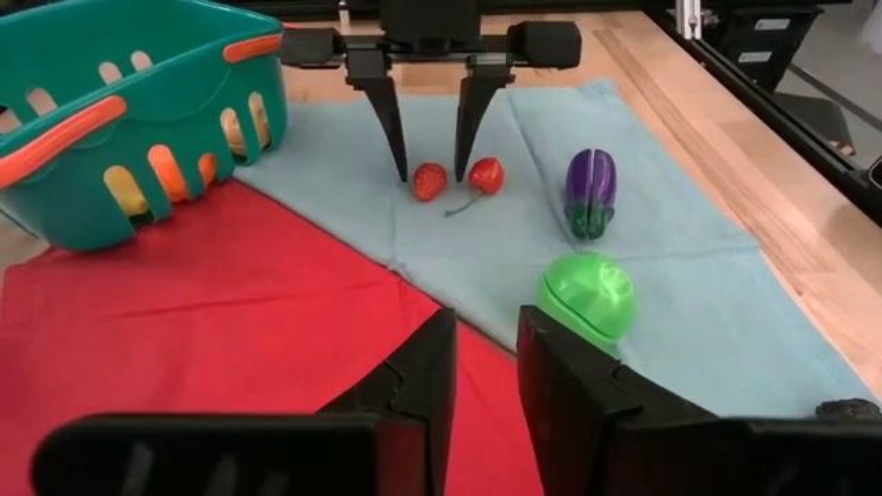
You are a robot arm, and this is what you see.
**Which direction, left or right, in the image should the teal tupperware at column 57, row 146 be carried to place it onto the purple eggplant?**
right

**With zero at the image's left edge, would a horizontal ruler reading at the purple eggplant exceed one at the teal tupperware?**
yes

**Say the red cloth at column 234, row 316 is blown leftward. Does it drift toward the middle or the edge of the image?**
the edge

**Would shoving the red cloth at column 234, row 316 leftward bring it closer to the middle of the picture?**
no

